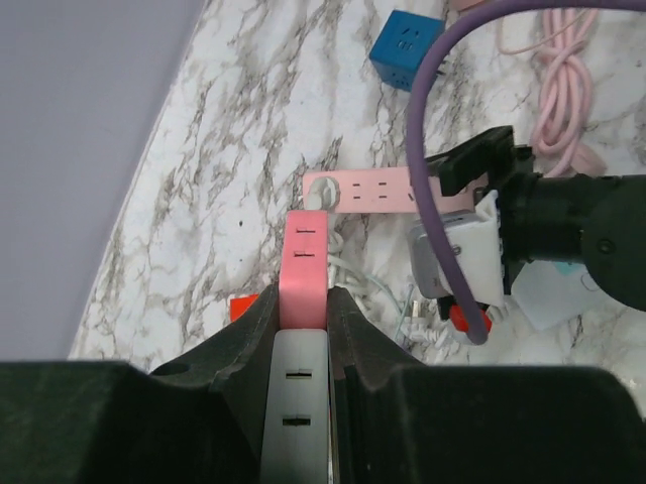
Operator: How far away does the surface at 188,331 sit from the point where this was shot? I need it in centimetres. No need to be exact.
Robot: It's about 55 centimetres away.
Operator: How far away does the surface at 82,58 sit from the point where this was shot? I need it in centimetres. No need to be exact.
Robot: It's about 53 centimetres away.
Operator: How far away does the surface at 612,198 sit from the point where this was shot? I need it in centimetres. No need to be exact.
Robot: It's about 17 centimetres away.
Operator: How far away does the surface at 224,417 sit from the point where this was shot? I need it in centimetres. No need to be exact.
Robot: It's about 7 centimetres away.
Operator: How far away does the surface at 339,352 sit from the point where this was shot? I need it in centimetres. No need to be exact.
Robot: It's about 9 centimetres away.
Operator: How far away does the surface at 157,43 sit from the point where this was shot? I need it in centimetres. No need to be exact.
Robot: It's about 61 centimetres away.
